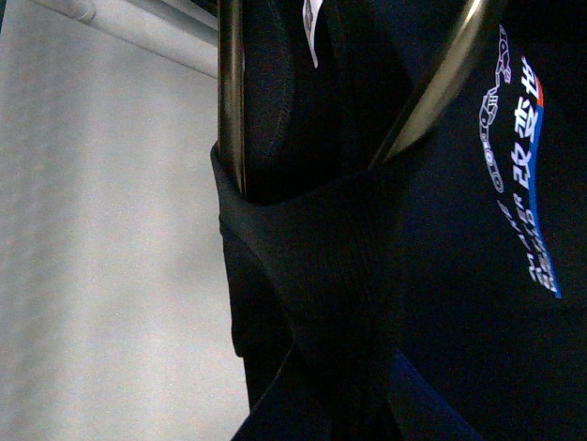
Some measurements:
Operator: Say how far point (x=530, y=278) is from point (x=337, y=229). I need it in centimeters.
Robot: About 22.9 centimeters apart.
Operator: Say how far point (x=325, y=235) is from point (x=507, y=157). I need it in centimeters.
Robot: About 23.0 centimeters apart.
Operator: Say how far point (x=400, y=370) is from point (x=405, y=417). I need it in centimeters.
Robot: About 0.9 centimeters apart.
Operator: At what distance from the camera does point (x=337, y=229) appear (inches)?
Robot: It's roughly 2.4 inches from the lens.
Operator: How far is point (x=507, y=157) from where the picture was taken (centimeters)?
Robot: Somewhere near 24.2 centimeters.
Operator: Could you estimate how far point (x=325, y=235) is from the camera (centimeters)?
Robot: 6.1 centimeters.
